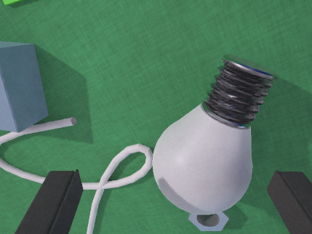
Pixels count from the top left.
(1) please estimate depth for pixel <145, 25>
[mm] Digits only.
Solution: 120
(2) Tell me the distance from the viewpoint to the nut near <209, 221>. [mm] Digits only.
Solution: 159
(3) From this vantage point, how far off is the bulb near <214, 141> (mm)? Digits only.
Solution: 92
